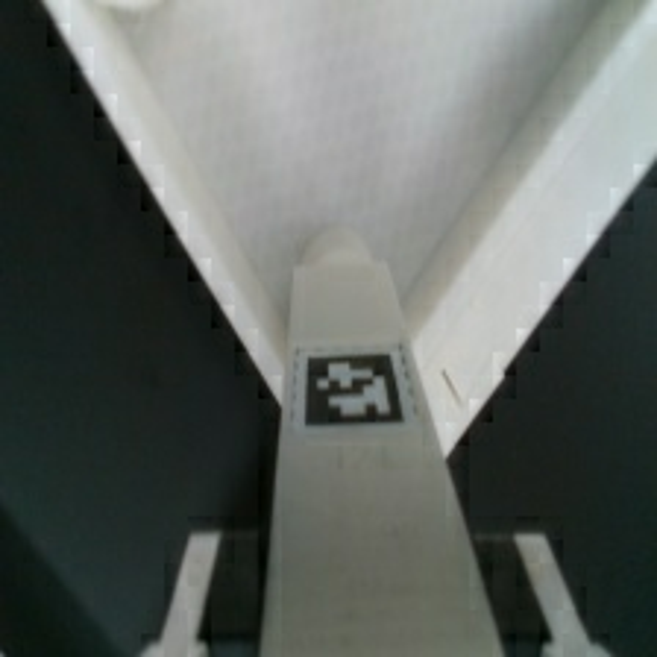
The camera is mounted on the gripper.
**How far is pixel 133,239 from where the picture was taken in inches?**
7.0

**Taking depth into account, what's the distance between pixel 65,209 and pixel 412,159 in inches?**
5.2

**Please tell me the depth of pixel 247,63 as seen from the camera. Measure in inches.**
6.6

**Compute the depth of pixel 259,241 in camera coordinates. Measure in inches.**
7.1

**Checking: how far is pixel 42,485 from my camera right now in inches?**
7.6

